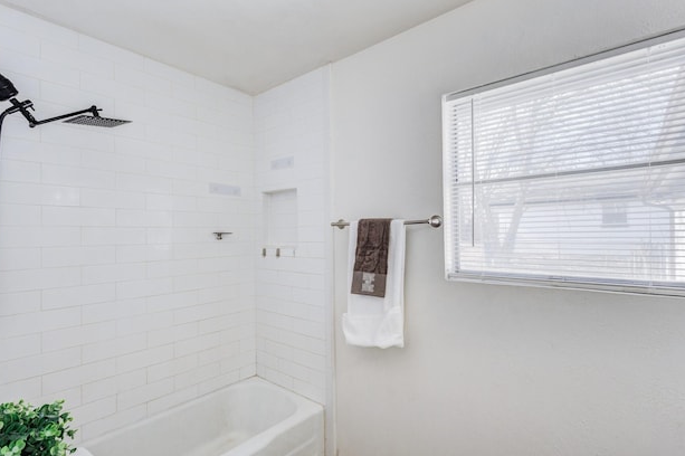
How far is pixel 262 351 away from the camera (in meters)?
2.74

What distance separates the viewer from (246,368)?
2729mm

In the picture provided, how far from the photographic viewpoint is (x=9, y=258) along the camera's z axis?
172cm

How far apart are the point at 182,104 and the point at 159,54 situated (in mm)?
324

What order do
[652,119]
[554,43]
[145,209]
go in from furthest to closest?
1. [145,209]
2. [554,43]
3. [652,119]

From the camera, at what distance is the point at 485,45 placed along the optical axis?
1.65 meters

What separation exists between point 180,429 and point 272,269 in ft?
3.86

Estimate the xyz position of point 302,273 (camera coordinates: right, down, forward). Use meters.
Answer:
(-0.28, 0.32, 2.45)

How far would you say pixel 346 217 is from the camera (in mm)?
2205

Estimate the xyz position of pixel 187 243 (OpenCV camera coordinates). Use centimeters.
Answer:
(-107, 10, 242)

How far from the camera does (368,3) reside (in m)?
1.72

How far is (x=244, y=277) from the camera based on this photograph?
8.99 feet

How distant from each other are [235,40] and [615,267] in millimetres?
2189

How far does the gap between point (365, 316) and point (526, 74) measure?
55.2 inches

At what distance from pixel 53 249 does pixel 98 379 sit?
2.52 ft

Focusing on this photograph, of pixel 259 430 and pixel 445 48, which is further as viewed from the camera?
pixel 259 430

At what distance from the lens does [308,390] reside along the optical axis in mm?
2387

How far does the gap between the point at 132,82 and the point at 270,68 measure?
0.85m

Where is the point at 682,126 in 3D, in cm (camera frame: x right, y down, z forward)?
(118, -35, 120)

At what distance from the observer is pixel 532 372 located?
4.95 ft

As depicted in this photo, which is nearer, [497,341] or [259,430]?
[497,341]

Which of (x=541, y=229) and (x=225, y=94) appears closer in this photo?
(x=541, y=229)

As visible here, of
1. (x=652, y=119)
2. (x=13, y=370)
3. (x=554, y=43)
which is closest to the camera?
(x=652, y=119)
